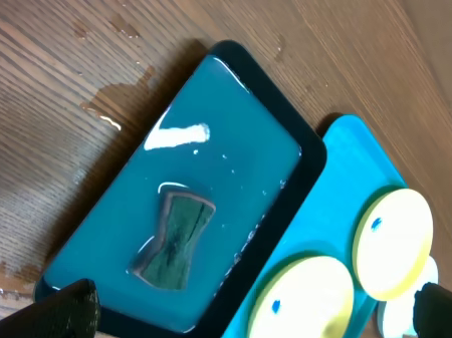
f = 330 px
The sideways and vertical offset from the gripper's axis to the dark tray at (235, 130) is 2.3 centimetres to the left and 3.3 centimetres down.
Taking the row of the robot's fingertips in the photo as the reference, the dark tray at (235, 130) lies above it.
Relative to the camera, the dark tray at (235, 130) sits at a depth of 34.7 centimetres.
